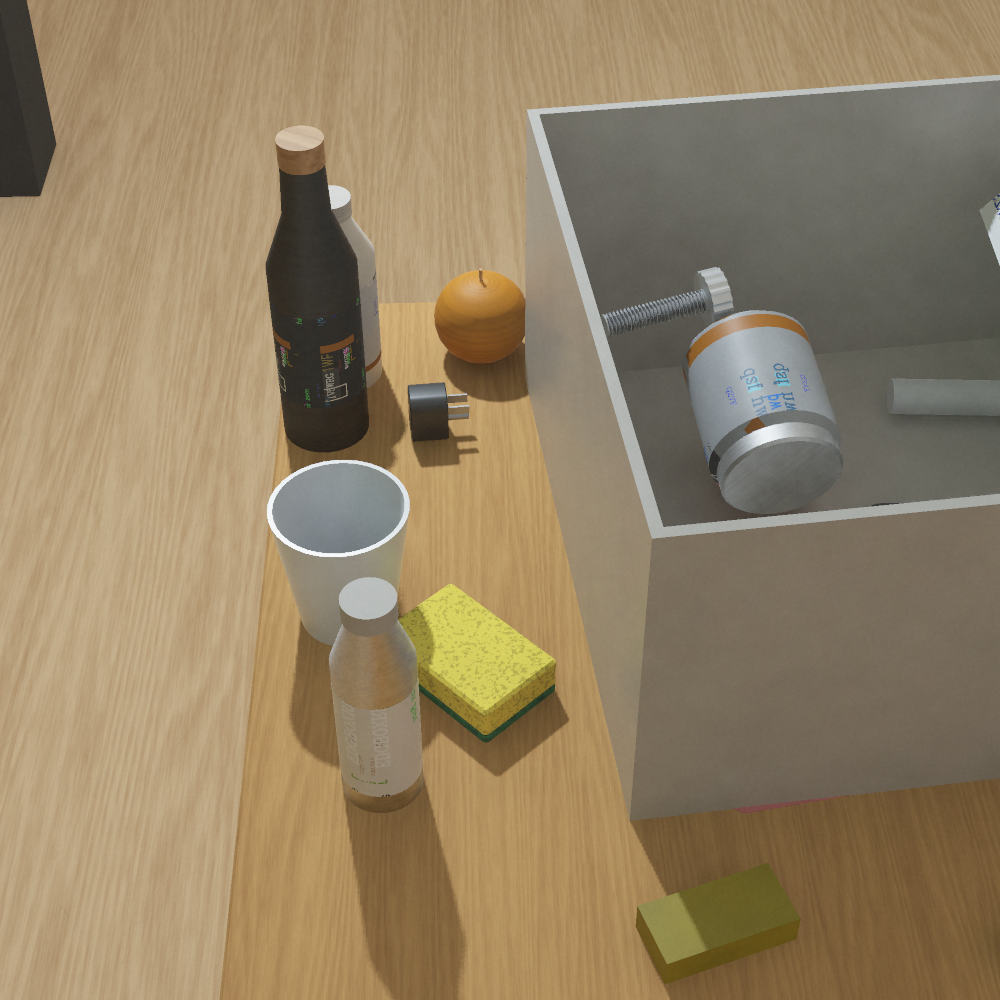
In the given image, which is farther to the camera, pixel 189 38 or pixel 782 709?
pixel 189 38

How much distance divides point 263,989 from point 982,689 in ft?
1.350

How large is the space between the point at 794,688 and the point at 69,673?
156.5 centimetres

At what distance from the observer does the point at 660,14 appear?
363.7 cm

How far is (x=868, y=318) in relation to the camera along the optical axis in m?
1.239

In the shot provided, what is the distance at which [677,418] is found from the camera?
47.30 inches

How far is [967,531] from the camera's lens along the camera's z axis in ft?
2.714

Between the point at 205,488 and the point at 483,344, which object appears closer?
the point at 483,344

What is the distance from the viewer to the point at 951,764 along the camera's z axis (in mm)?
956

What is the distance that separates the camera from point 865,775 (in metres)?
0.951

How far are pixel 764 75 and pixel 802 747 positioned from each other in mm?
2731

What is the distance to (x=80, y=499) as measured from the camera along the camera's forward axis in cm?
252.1

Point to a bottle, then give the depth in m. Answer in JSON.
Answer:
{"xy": [376, 700], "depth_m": 0.889}

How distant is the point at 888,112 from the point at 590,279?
0.227 meters

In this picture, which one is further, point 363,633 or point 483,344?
point 483,344

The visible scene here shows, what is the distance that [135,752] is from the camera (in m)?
2.170

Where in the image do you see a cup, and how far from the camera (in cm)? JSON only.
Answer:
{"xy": [337, 524], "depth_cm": 106.1}

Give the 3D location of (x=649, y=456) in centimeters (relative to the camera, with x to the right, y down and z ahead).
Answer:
(10.3, -3.0, 117.2)

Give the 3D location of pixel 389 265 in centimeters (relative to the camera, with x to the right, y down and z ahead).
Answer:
(-19.3, -40.9, 295.8)
